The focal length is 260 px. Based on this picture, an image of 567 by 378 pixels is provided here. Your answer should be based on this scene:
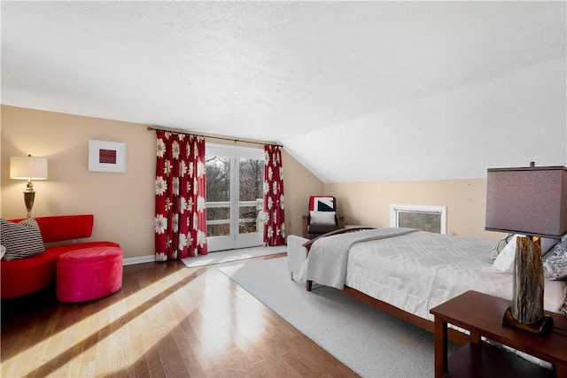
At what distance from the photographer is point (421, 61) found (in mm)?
2203

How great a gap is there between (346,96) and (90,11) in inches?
92.3

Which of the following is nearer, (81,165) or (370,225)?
(81,165)

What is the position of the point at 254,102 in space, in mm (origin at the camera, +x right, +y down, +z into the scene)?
(-349, -1052, 3201)

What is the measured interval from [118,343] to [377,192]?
4.55 meters

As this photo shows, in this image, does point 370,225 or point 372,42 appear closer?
point 372,42

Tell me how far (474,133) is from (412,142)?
30.5 inches

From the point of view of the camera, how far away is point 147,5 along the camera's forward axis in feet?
5.16

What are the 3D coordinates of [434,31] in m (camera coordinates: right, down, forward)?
(1.03, -1.07, 1.80)

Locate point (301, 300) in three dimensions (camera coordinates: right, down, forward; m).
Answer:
(0.19, 1.14, 2.70)

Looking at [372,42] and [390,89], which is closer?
[372,42]

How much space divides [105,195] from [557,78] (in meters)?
5.31

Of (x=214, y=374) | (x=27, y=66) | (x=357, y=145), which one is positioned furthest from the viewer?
(x=357, y=145)

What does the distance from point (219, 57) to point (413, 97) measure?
2179 millimetres

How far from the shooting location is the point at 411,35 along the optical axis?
72.9 inches

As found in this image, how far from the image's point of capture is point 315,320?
229 centimetres

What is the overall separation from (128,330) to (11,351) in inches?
27.9

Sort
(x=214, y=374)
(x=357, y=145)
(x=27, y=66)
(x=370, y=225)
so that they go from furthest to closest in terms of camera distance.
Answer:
(x=370, y=225), (x=357, y=145), (x=27, y=66), (x=214, y=374)

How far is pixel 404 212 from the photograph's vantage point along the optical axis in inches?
188

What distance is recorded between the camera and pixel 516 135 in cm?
291

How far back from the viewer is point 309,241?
9.71 feet

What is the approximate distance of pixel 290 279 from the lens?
130 inches

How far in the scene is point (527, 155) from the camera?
3.04 m
